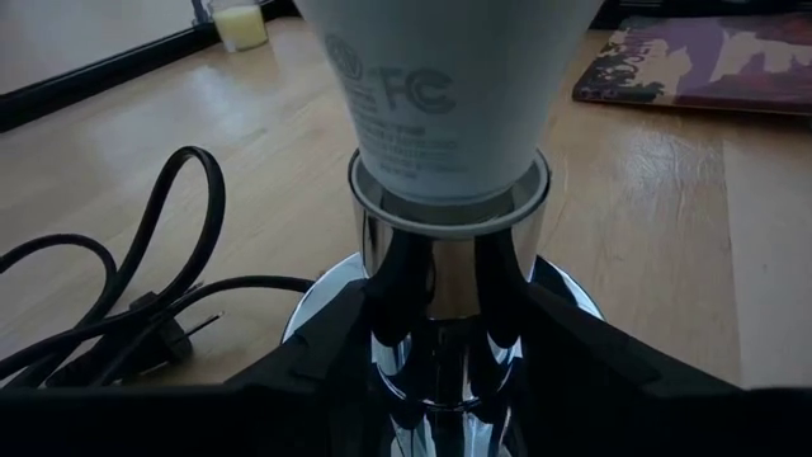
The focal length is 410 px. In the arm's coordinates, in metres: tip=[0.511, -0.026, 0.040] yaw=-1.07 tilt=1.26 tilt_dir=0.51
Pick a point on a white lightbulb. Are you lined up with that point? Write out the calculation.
White lightbulb: at (449, 65)
Where the gripper would land if lowered vertically: (444, 381)
Offset right in the image ≈ -0.002 m
Offset up in the image ≈ -0.022 m (as if seen from straight overhead; perspective puts the point's pixel above the landing spot)
Image right, in the arm's axes = (cos(yaw), sin(yaw)) = (cos(-1.07), sin(-1.07)) = (0.480, -0.877)
Image up, in the arm's axes = (-sin(yaw), cos(yaw)) = (0.877, 0.480)
Move = offset right × image right + offset up × image up = -0.002 × (0.480, -0.877) + (-0.022) × (0.877, 0.480) = (-0.020, -0.009) m
Target = tip + move = (0.511, -0.026) + (-0.020, -0.009) = (0.491, -0.035) m
Distance to move = √((-0.020)² + (-0.009)²) = 0.022 m
Lined up (within 0.02 m)? 0.022 ≥ 0.02, so no
